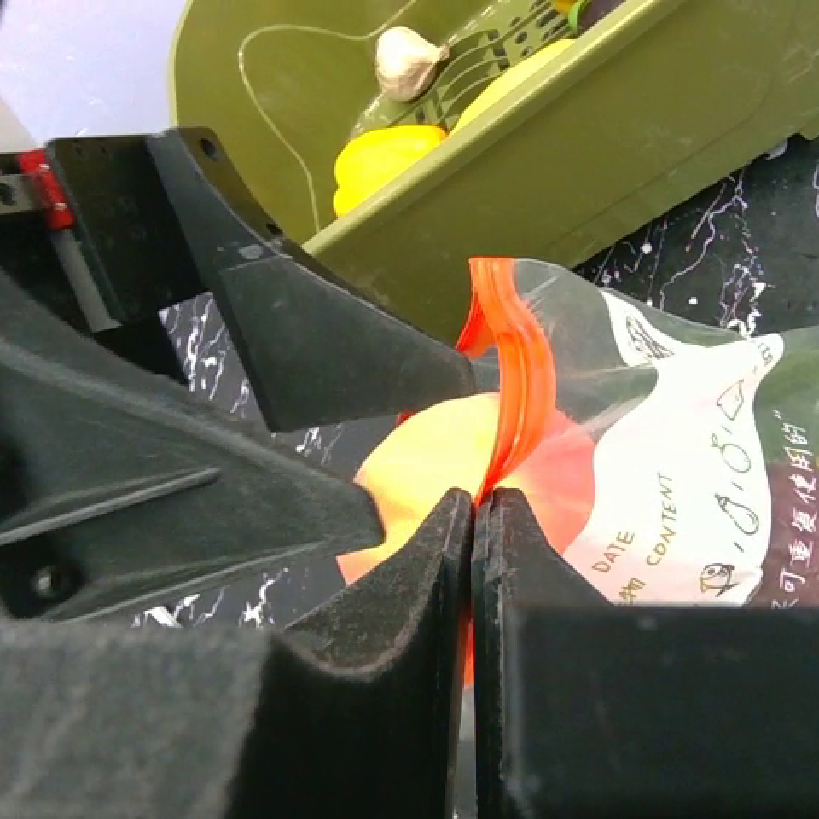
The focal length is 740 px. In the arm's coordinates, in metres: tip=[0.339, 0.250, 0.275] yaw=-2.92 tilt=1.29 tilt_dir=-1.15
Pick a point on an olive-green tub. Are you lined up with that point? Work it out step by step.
Olive-green tub: at (695, 81)
Going straight down, the gripper lands at: (799, 601)
Offset right in the picture: about 0.014 m (as if seen from straight overhead; perspective puts the point's pixel left of the landing spot)
Offset up in the picture: about 0.216 m
Picture right, in the arm's axes = (cos(yaw), sin(yaw)) = (cos(-2.92), sin(-2.92)) = (-0.976, -0.220)
Picture up, in the arm's axes = (-sin(yaw), cos(yaw)) = (0.220, -0.976)
Move = offset right * picture right + offset up * picture up = 0.014 * (-0.976, -0.220) + 0.216 * (0.220, -0.976) = (0.034, -0.214) m
New position = tip + move = (0.339, 0.250) + (0.034, -0.214) = (0.373, 0.036) m
Distance to move = sqrt(0.034^2 + (-0.214)^2) = 0.217 m
Lined up (within 0.02 m)? 0.217 >= 0.02, so no
